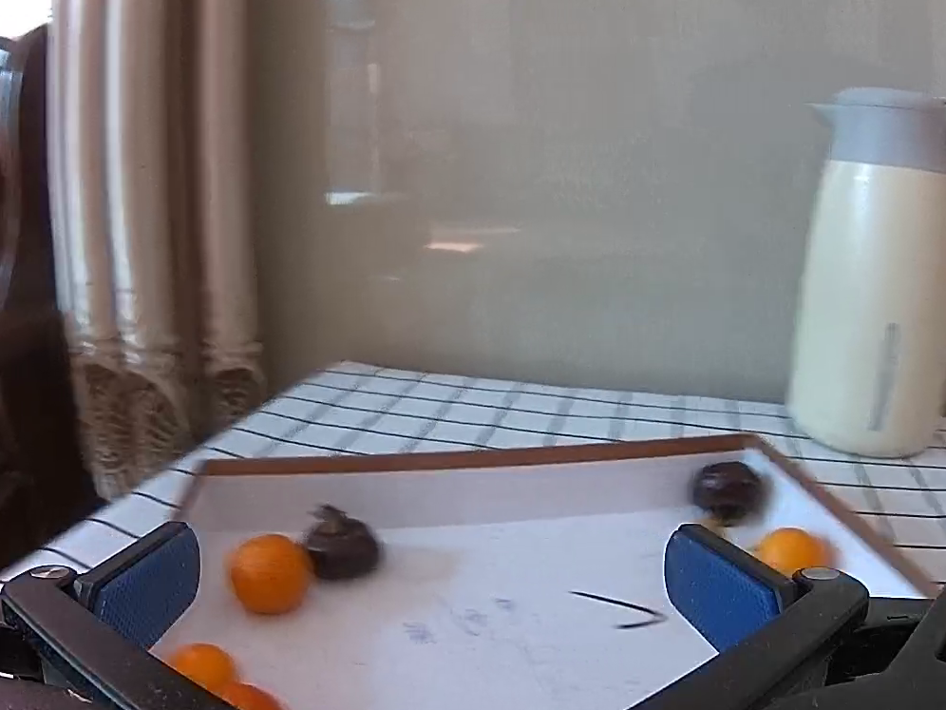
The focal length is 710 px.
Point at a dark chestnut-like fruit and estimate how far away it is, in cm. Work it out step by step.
Location: (342, 548)
Edge pixels: (308, 533), (375, 567)
Size in pixels = sqrt((375 - 308)^2 + (567 - 533)^2) = 75 px
Actual size ≈ 3.8 cm
Distance = focal length * actual size / size in pixels = 710 * 3.8 / 75 = 36.0 cm
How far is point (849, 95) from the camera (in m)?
0.436
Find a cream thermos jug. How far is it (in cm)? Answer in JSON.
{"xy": [880, 296], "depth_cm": 43.5}
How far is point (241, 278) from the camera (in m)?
0.692
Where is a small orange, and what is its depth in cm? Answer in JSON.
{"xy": [269, 566], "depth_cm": 31.1}
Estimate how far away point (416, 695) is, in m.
0.268
